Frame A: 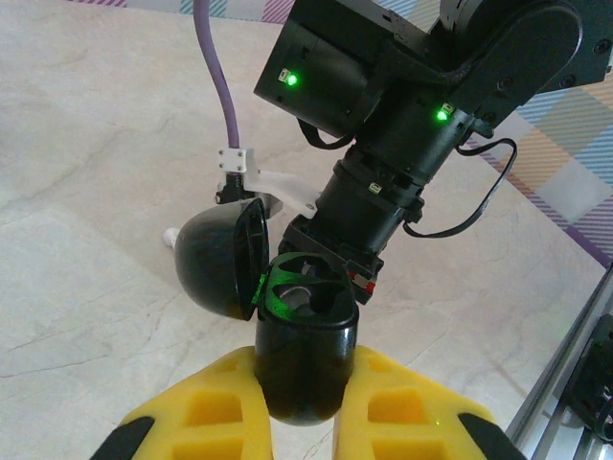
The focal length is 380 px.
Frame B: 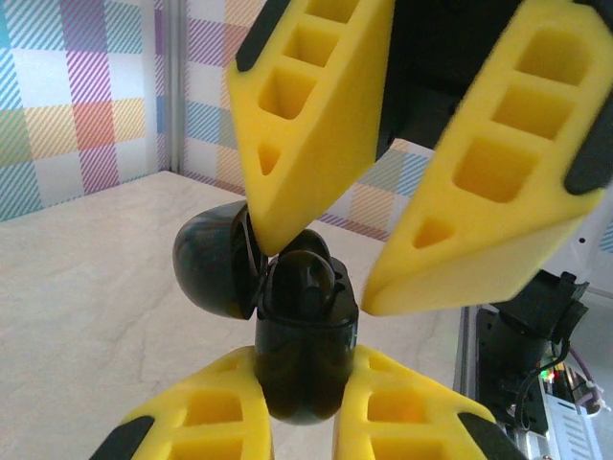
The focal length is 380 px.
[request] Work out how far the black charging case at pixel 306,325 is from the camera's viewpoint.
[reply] 72mm.
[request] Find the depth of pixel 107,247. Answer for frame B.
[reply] 580mm.
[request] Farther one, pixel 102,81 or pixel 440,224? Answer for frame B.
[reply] Pixel 102,81.
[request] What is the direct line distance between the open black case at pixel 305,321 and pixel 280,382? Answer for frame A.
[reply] 14mm.
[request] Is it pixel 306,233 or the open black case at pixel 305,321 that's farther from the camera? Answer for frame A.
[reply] Pixel 306,233.
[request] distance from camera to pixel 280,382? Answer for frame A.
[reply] 70mm.
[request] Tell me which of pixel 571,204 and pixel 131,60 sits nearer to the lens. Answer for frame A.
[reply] Pixel 131,60.
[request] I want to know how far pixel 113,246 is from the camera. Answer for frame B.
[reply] 585mm.
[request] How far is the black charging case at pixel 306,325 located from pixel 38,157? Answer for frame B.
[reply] 753mm.
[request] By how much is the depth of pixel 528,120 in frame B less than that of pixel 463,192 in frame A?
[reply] 514mm.
